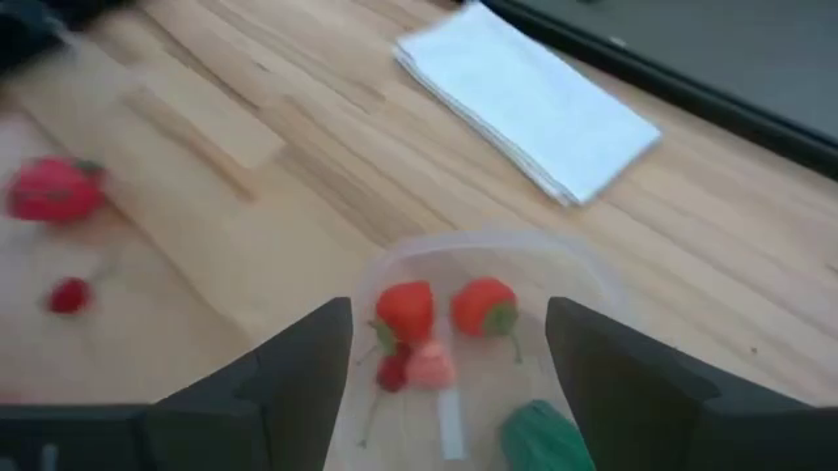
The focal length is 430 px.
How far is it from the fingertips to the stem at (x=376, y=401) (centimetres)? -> 17.9
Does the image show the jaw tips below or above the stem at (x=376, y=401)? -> above
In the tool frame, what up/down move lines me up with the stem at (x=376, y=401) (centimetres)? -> 13.3 down
